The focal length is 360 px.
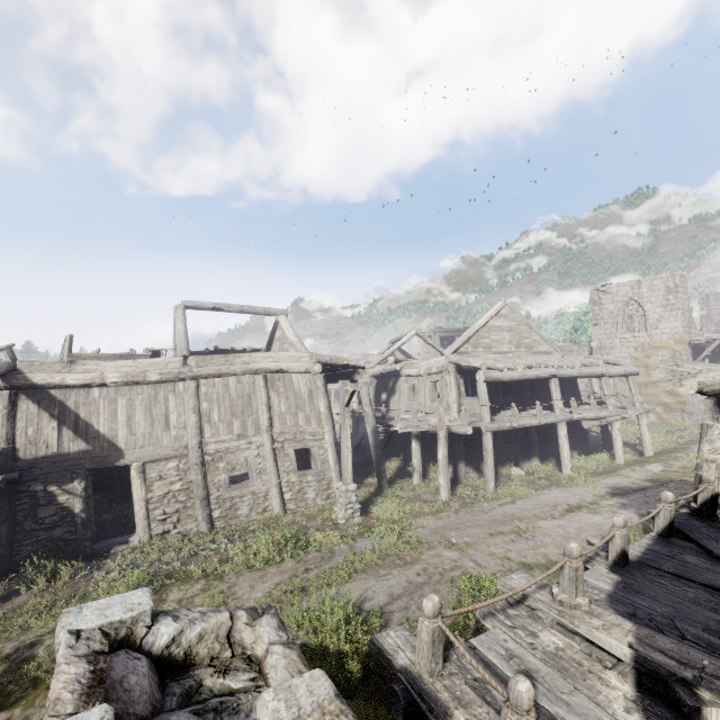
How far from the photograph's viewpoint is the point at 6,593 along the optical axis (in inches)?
344

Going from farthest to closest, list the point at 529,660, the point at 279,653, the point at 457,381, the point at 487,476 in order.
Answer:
the point at 457,381 > the point at 487,476 > the point at 529,660 > the point at 279,653

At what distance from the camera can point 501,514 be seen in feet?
40.1

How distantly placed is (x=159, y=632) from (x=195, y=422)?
35.3 feet

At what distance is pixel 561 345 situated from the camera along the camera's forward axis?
34188 mm

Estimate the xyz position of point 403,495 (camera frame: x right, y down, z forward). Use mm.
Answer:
(1748, 5472, 14531)

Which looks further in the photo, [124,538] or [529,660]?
[124,538]

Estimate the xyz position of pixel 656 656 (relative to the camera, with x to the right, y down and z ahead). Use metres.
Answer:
(3.07, 3.07, 3.72)

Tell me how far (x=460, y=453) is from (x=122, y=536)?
1367cm

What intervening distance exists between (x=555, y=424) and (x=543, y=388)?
2.12 metres

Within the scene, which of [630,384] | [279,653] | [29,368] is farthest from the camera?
[630,384]

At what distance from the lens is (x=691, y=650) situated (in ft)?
12.3

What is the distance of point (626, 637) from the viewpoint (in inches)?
158

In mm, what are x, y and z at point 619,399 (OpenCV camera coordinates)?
(15352, 2364, 21312)

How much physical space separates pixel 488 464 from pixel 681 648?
11710 mm

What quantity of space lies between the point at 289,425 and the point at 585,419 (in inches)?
580

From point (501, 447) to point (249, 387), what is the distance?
12.8 meters

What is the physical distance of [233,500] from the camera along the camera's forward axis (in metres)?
12.5

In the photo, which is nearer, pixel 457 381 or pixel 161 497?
pixel 161 497

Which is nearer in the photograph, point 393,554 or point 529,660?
point 529,660

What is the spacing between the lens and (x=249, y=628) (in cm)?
261

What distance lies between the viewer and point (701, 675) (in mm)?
3445

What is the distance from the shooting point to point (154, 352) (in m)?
13.1
